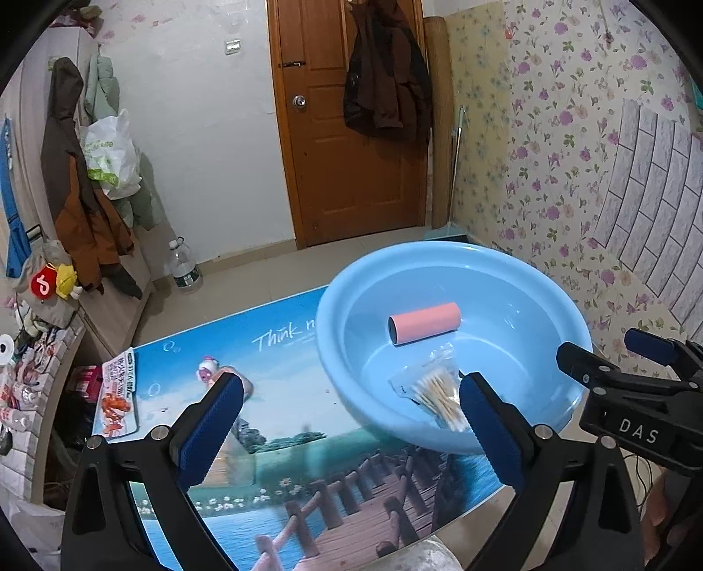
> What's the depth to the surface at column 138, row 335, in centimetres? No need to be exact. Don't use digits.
One hundred thirteen centimetres
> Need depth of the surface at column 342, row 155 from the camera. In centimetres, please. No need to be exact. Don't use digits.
One hundred thirty-eight centimetres
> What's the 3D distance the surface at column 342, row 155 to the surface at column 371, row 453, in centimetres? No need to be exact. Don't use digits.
One hundred fifty centimetres
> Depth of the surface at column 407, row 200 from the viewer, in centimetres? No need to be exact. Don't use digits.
One hundred sixty-eight centimetres
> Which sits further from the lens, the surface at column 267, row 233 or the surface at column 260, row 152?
The surface at column 267, row 233
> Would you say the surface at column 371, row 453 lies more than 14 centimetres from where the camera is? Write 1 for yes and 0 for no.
1
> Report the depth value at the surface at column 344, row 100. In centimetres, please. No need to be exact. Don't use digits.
One hundred sixteen centimetres
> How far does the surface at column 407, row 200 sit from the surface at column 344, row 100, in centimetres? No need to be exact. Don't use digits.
Seventy-eight centimetres
